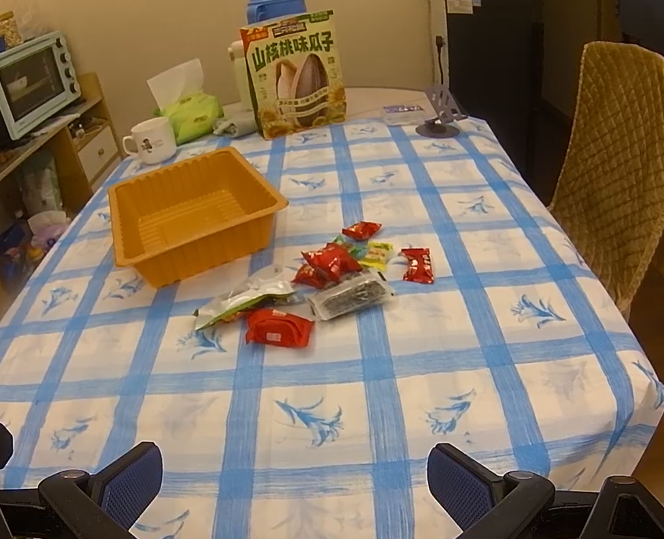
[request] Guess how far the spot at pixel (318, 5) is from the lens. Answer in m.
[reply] 1.385 metres
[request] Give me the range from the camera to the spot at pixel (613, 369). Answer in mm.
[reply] 383 millimetres
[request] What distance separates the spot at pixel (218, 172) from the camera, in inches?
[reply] 29.1 inches
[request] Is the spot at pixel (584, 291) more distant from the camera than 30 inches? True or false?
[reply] false
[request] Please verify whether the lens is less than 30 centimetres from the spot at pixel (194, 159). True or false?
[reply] false
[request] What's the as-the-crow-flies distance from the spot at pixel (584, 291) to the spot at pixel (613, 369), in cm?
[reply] 11.5 centimetres
